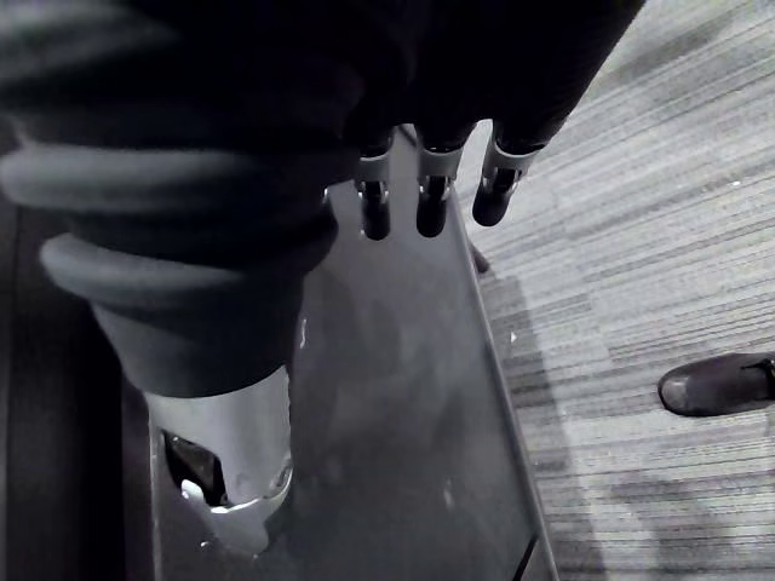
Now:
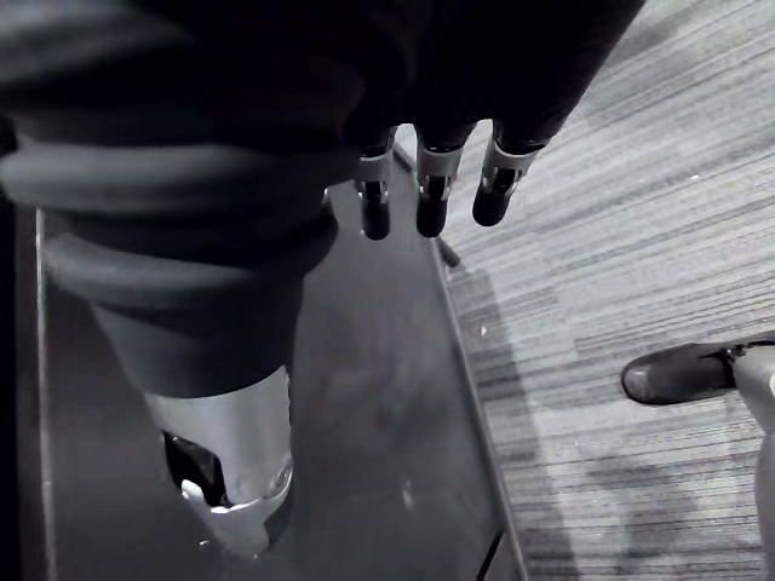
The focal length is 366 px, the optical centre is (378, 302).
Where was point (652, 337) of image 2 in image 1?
[691, 346]
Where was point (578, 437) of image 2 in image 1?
[611, 448]
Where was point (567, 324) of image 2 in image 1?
[601, 332]
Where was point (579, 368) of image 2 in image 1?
[613, 377]
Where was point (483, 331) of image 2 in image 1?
[513, 337]
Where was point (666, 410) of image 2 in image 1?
[705, 422]
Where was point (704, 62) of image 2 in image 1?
[747, 66]
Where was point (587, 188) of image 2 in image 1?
[623, 194]
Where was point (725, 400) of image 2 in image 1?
[767, 413]
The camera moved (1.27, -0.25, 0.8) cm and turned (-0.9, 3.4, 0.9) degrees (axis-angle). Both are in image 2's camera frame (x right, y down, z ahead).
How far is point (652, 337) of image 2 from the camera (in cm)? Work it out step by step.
In image 1: (691, 346)
Lens distortion: small
Corrected for the turn = (691, 346) rotated by (0.9, -3.4, -0.9) degrees = (655, 334)
Shift in x = 655 - 652 = 3 px, too small to triangulate
Estimated depth ≈ 49.8 cm
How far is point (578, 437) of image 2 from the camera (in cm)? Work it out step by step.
In image 1: (611, 448)
Lens distortion: small
Corrected for the turn = (611, 448) rotated by (0.9, -3.4, -0.9) degrees = (582, 433)
Shift in x = 582 - 578 = 4 px, too small to triangulate
Estimated depth ≈ 52.9 cm
